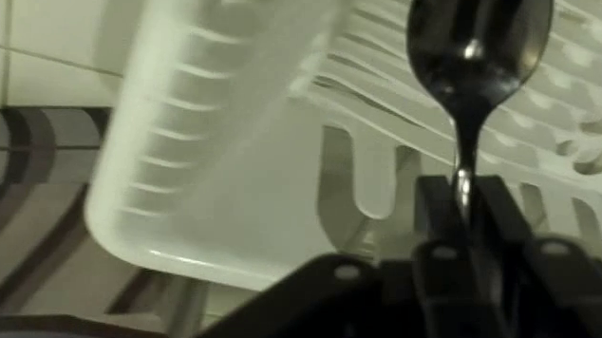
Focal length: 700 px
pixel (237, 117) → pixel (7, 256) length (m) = 0.127
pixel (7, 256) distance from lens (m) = 0.317
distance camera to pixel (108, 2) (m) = 0.338
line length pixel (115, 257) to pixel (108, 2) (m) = 0.122
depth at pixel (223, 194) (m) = 0.305
